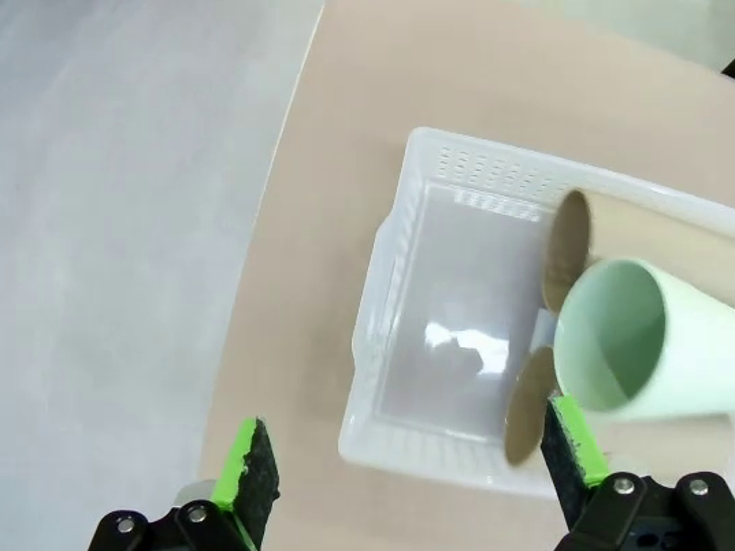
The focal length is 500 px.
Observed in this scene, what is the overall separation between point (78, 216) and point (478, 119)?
1.314m

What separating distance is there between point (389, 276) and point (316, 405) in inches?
4.36

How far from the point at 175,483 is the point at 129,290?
54.2 centimetres

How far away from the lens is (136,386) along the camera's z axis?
1237 millimetres

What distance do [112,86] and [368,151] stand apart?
1306mm

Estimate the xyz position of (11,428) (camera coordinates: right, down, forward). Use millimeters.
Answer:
(-1163, 501, 1268)

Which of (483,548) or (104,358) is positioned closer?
(483,548)

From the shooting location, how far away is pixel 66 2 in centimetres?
135.4

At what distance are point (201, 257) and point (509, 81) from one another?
104.0 cm

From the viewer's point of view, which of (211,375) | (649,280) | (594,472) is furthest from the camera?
(211,375)

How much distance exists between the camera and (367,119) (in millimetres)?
371

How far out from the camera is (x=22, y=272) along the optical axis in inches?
50.94

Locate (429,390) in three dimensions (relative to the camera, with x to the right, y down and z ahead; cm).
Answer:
(4.5, 8.4, 35.5)

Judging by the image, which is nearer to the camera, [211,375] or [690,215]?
[690,215]

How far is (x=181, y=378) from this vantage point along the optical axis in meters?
1.227

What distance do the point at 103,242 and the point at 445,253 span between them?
3.999ft

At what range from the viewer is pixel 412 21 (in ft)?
1.219

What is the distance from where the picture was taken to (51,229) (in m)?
1.291

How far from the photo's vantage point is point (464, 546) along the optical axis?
344 millimetres

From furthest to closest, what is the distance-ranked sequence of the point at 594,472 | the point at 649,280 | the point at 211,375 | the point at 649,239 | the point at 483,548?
the point at 211,375 → the point at 483,548 → the point at 649,239 → the point at 649,280 → the point at 594,472

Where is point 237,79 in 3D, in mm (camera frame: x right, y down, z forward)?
(-362, -536, 1264)

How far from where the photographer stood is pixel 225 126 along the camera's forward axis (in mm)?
1258

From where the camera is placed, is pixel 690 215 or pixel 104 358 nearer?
pixel 690 215
